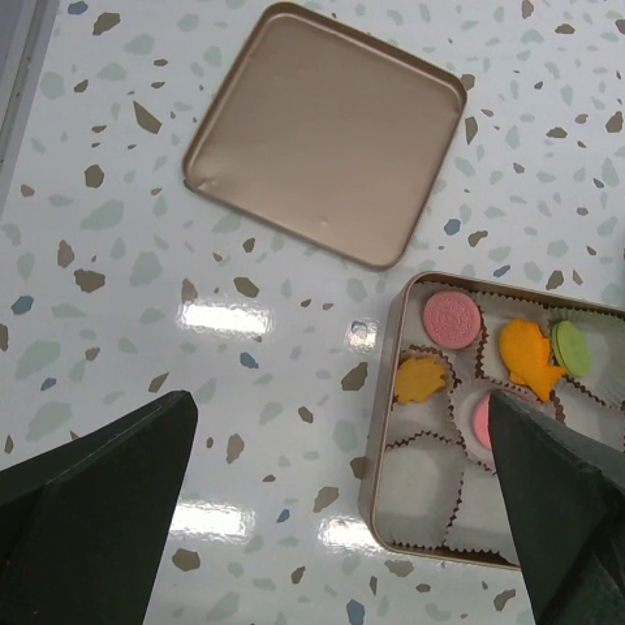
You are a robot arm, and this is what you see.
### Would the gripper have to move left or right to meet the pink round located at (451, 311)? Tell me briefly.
The pink round located at (451, 311)? right.

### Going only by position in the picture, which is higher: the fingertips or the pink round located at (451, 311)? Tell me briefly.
The pink round located at (451, 311) is higher in the picture.

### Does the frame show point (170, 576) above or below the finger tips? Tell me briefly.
Point (170, 576) appears below the finger tips in the frame.

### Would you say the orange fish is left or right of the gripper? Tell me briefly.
Going by the photo, right.

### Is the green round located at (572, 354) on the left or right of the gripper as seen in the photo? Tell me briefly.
Confirmed: right.

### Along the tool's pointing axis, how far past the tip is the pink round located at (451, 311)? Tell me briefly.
Roughly 0.169 meters.

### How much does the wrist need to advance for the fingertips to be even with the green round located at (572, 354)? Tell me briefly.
Around 0.147 meters forward.

